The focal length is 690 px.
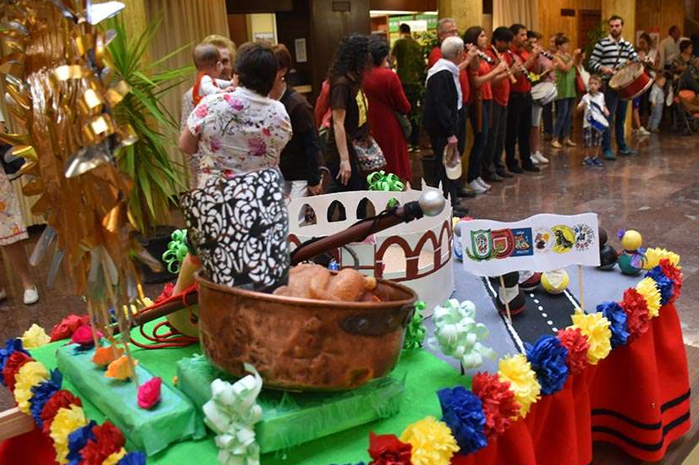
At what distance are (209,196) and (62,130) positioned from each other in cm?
34

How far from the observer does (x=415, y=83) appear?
8.25 meters

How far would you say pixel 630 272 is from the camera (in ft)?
6.89

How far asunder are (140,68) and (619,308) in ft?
4.73

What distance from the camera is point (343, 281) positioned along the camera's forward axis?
1.24 meters

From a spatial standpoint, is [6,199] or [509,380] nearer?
[509,380]

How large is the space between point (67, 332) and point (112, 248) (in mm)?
815

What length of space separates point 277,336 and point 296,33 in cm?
769

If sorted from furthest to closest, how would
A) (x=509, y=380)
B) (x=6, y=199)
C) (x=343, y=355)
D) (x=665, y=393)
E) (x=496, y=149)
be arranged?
(x=496, y=149) → (x=6, y=199) → (x=665, y=393) → (x=509, y=380) → (x=343, y=355)

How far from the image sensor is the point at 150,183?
4.77 ft

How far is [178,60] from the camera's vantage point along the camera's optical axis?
6.74 metres

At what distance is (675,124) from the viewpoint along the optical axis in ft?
33.7

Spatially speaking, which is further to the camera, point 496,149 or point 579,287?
point 496,149

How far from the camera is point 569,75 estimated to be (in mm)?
8086

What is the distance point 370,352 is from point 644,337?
0.97 m

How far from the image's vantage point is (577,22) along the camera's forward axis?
13085 millimetres

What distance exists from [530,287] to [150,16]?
568 cm

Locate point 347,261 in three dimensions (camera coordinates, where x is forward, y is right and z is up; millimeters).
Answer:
(1930, -6, -81)

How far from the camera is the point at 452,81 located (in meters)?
5.08

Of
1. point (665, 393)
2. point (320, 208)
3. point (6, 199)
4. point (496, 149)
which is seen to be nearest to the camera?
point (665, 393)

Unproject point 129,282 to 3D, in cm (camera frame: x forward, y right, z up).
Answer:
(117, -37, -8)

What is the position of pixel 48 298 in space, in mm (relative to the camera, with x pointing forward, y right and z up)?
(4130, -1771, -386)
